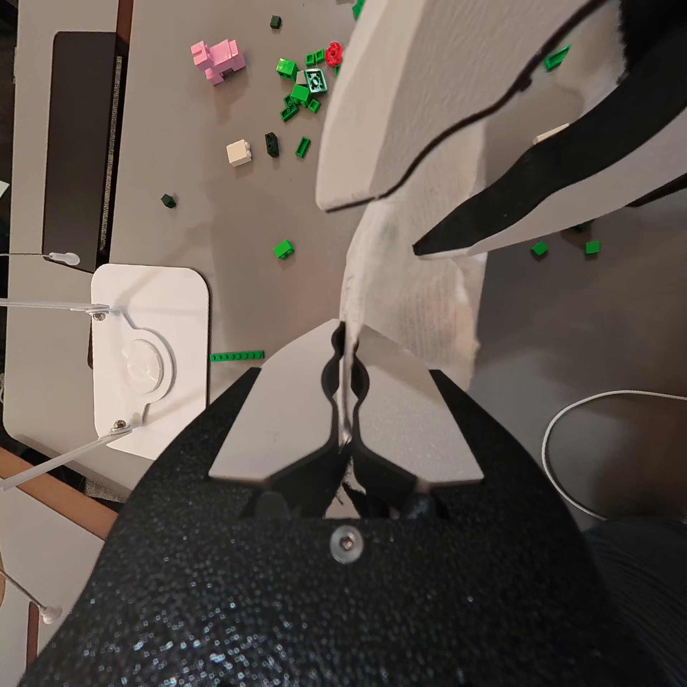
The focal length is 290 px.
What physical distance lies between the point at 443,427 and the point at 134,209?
15.61 inches

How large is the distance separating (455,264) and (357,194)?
0.415ft

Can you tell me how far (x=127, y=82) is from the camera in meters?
0.306

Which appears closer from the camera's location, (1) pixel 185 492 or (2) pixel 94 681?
(2) pixel 94 681

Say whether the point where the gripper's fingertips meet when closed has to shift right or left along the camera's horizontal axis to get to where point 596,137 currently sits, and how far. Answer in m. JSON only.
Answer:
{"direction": "right", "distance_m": 0.058}

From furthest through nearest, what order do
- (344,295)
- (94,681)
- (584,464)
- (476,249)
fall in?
(584,464) > (344,295) > (476,249) > (94,681)

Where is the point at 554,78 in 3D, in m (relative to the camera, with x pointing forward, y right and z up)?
(0.205, 0.150, 0.189)

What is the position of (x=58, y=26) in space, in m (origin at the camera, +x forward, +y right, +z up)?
(0.324, -0.321, 0.357)

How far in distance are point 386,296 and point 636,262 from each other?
7.88 inches

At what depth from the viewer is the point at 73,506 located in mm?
350

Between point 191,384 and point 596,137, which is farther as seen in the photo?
point 191,384

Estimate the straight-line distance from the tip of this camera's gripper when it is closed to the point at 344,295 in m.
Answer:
0.020

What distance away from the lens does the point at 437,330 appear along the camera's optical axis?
0.153 metres

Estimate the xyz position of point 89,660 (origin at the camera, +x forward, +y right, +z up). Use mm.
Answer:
(38, -33, -42)

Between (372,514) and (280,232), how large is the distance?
282 millimetres

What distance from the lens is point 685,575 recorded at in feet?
0.477

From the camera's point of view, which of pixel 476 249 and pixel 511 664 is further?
pixel 476 249

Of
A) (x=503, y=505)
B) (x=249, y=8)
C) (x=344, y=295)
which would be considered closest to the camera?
(x=503, y=505)

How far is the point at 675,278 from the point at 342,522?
0.920 ft

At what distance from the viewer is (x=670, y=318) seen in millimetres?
200

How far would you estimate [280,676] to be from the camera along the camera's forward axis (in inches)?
1.46

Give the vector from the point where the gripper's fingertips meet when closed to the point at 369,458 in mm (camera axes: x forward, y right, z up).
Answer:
(-75, 6, -37)

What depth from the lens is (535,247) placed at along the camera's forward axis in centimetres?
21.5

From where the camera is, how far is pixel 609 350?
212 millimetres

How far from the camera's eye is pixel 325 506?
284 millimetres

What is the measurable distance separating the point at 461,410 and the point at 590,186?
0.064 m

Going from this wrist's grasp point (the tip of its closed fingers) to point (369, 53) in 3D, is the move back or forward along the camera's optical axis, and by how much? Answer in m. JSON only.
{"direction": "back", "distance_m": 0.097}
